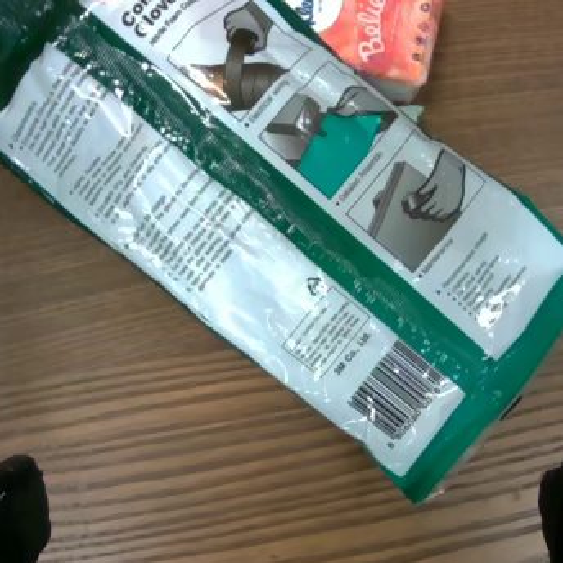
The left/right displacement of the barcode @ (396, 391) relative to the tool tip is four centimetres to the right.
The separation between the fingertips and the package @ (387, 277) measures fourteen centimetres.
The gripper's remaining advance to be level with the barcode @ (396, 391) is twelve centimetres.
